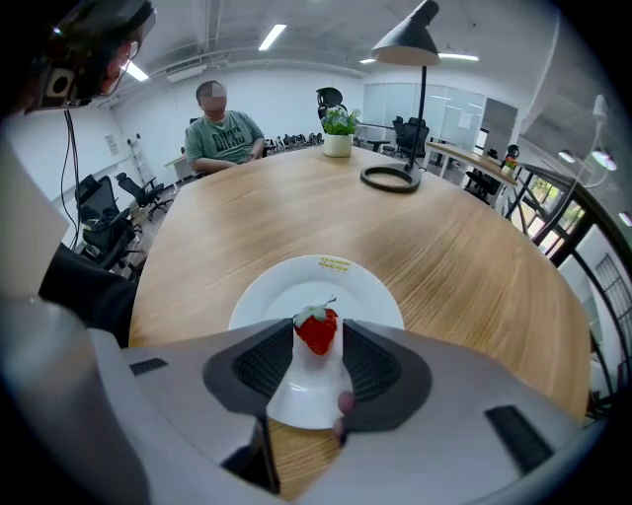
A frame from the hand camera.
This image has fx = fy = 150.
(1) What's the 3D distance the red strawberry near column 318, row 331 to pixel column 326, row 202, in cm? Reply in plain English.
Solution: The red strawberry near column 318, row 331 and pixel column 326, row 202 sit about 22.2 centimeters from each other.
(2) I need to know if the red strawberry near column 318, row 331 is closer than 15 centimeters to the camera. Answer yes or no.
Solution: yes
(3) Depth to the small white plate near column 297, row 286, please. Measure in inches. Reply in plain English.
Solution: Measured from the camera, the small white plate near column 297, row 286 is 5.8 inches away.
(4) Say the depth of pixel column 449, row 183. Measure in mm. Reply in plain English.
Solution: In this image, the depth of pixel column 449, row 183 is roughly 347 millimeters.
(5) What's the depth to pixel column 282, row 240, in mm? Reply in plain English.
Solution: Pixel column 282, row 240 appears at a camera distance of 202 millimeters.
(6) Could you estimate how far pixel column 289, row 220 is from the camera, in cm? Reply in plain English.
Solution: From the lens, pixel column 289, row 220 is about 23.3 centimeters away.
